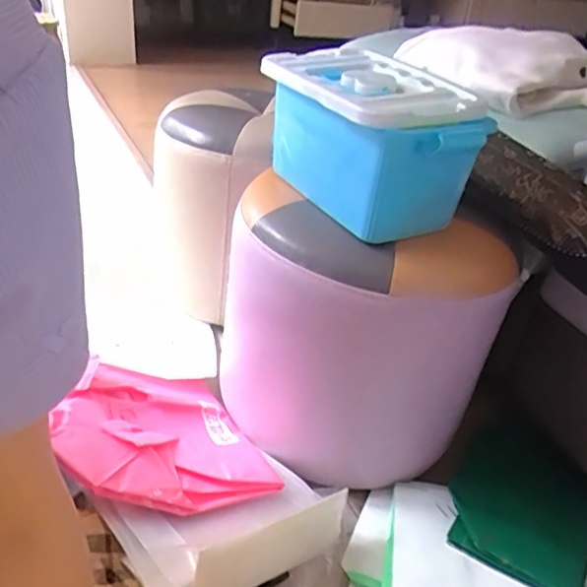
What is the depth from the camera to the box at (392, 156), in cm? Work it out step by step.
Opposite edges: (273, 128), (497, 127)
Physical size across the line of sight ~ 26.0 cm
Size in the image = sqrt((497 - 273)**2 + (128 - 127)**2) = 224 px
Focal length ~ 570 px
Distance = focal length * physical size / size in the image = 570 * 26.0 / 224 = 66.2 cm
